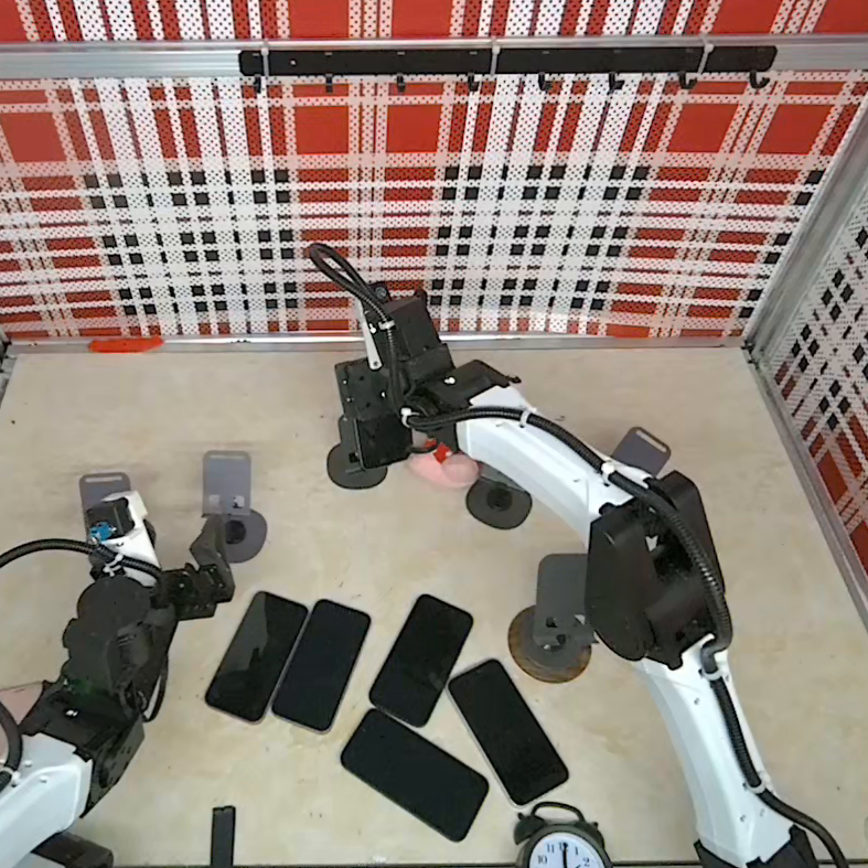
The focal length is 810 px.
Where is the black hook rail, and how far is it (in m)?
(327, 64), 0.894 m
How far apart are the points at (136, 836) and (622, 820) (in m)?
0.492
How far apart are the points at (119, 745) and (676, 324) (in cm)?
101.4
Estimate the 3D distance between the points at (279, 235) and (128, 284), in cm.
24.6
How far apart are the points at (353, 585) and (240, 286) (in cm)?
49.9
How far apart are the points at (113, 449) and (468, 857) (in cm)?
66.6
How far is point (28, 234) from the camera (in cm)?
112.4
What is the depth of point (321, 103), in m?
0.985
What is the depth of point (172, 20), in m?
0.897
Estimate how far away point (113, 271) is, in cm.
118.5
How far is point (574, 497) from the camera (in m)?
0.630
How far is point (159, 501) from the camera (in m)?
1.059
